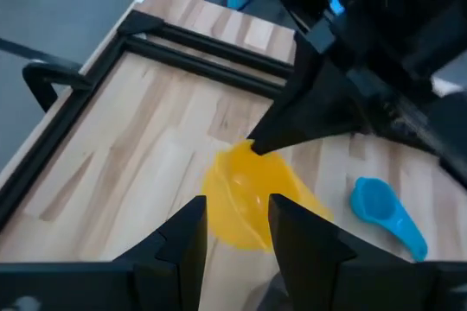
Pushing the cup seen at <252, 200> to the black frame rails seen at <192, 39> moves it, in depth from the camera, farther
The black frame rails seen at <192, 39> is out of line with the gripper, and to fix that it must be moved in the image to the right.
On the horizontal axis of the image, the cup seen at <252, 200> is positioned relative to the gripper on the right.
